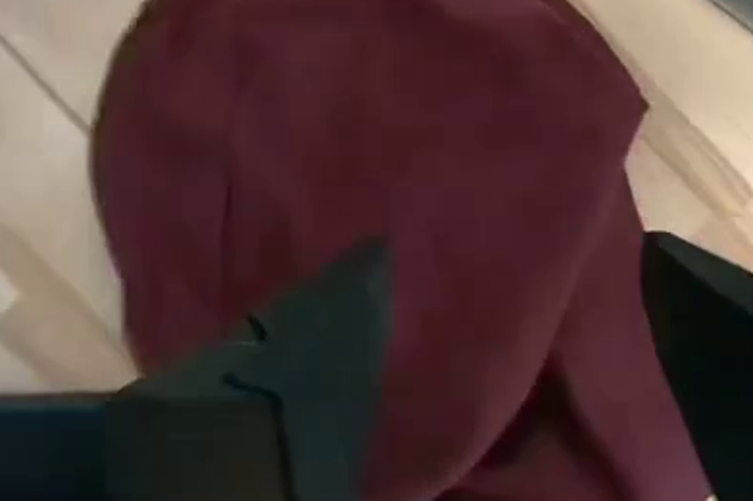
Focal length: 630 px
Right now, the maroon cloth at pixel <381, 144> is 8.4 cm from the gripper tips.
